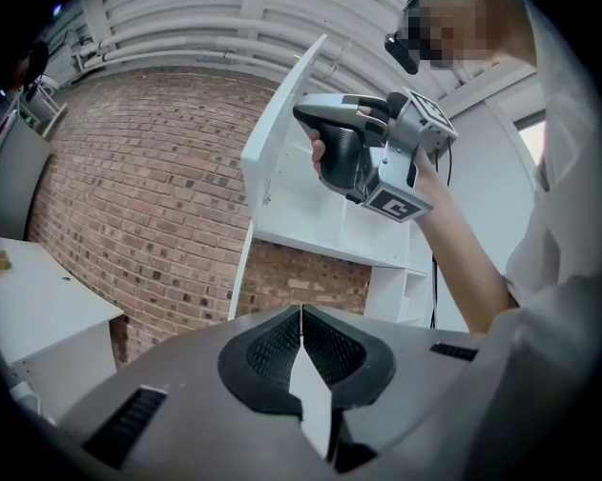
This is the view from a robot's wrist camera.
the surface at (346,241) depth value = 77 centimetres
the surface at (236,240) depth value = 66 centimetres
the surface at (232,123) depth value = 68 centimetres
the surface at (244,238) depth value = 67 centimetres
